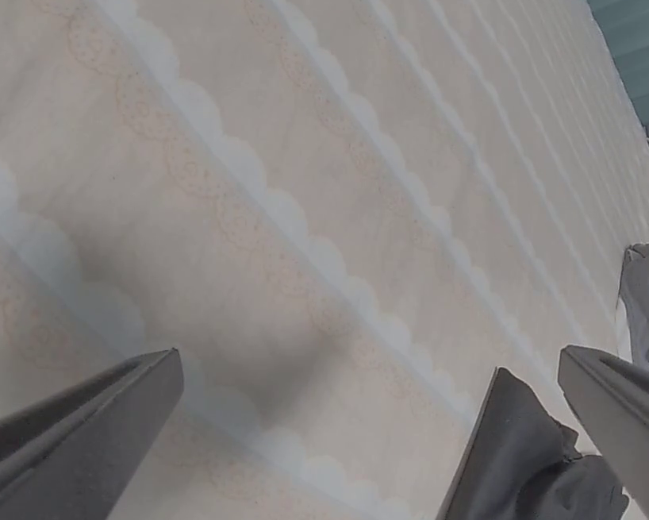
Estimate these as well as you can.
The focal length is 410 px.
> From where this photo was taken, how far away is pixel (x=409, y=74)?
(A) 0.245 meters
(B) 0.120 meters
A
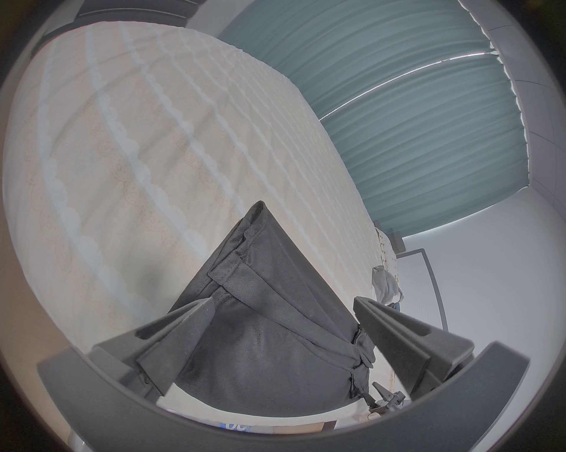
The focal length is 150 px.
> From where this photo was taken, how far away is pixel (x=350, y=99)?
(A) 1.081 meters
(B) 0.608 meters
A
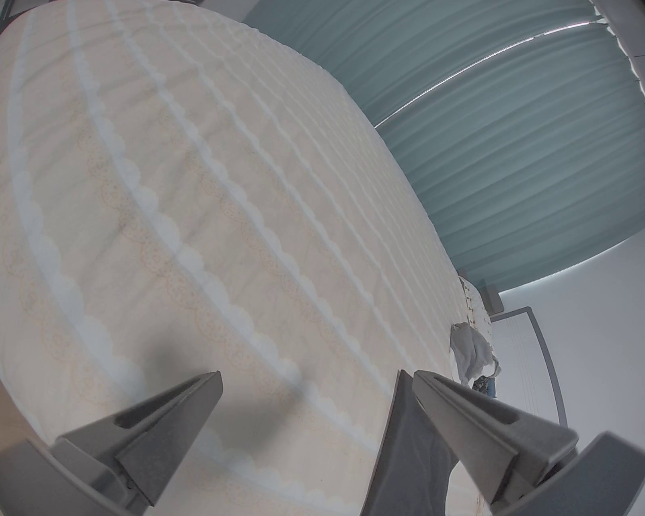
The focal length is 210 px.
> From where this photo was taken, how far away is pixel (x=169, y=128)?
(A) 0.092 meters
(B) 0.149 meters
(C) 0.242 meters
B
